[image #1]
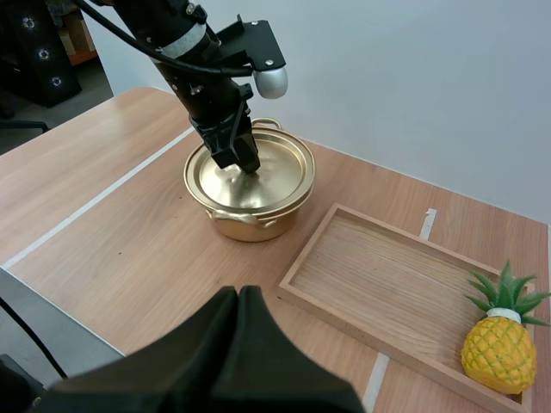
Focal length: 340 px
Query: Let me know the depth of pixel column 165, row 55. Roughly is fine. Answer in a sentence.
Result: In camera coordinates, pixel column 165, row 55 has a depth of 274 millimetres.
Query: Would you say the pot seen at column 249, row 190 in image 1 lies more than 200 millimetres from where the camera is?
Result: Yes.
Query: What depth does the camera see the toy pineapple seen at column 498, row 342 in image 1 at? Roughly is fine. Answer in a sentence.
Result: From the lens, the toy pineapple seen at column 498, row 342 in image 1 is about 301 millimetres away.
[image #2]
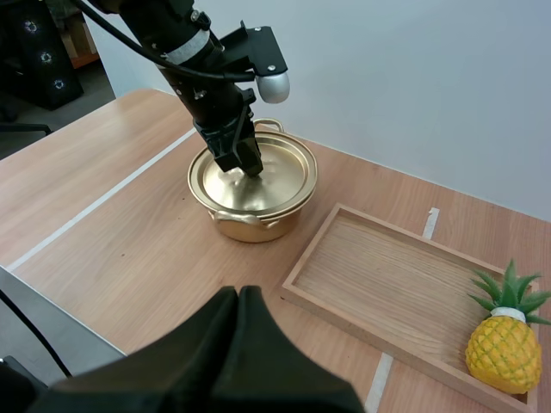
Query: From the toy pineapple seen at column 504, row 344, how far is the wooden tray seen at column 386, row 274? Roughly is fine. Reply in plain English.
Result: Straight-line distance, the toy pineapple seen at column 504, row 344 to the wooden tray seen at column 386, row 274: 140 millimetres.
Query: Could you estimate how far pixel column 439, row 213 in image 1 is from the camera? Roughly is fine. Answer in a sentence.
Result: The camera is separated from pixel column 439, row 213 in image 1 by 504 millimetres.
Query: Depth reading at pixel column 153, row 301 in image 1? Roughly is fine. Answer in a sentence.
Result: Pixel column 153, row 301 in image 1 is at a depth of 387 millimetres.
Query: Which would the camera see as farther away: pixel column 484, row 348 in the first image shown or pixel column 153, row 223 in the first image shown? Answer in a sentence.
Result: Of the two, pixel column 484, row 348 in the first image shown and pixel column 153, row 223 in the first image shown, the farther is pixel column 153, row 223 in the first image shown.
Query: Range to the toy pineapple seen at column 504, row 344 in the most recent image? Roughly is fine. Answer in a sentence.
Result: The toy pineapple seen at column 504, row 344 in the most recent image sits 298 millimetres from the camera.
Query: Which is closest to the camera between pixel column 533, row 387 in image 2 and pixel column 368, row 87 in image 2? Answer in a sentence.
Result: Between pixel column 533, row 387 in image 2 and pixel column 368, row 87 in image 2, the one closer to the camera is pixel column 533, row 387 in image 2.
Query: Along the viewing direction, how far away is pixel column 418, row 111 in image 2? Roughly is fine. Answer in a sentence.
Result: From the look of it, pixel column 418, row 111 in image 2 is 485 millimetres from the camera.
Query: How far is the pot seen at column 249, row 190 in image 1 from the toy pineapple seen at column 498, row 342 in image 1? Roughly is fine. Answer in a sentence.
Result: The real-world distance between the pot seen at column 249, row 190 in image 1 and the toy pineapple seen at column 498, row 342 in image 1 is approximately 300 millimetres.
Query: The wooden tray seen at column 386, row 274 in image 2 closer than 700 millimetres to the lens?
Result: Yes.
